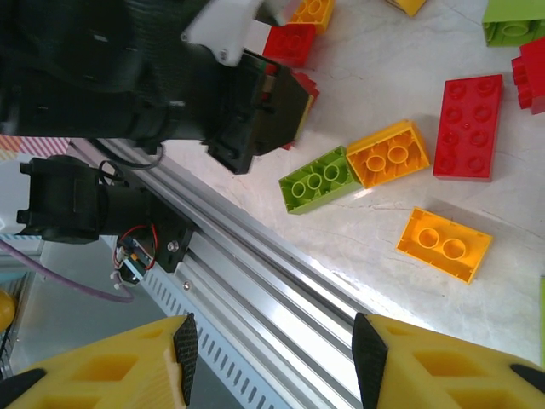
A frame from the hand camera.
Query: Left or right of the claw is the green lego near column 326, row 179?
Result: Right
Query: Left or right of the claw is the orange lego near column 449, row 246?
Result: Right
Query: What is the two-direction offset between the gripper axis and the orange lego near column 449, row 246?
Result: 11.0 centimeters to the right / 4.1 centimeters down
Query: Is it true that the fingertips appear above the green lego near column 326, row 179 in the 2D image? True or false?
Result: False
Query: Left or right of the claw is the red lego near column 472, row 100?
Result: Right
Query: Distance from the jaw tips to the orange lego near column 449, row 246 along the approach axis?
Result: 10.6 centimeters
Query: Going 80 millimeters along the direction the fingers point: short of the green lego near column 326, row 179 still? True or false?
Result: True
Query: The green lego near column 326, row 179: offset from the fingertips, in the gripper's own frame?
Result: 4.3 centimeters to the right / 2.5 centimeters down / 17.6 centimeters forward
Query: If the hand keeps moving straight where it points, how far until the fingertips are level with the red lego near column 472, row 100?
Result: 14.9 centimeters
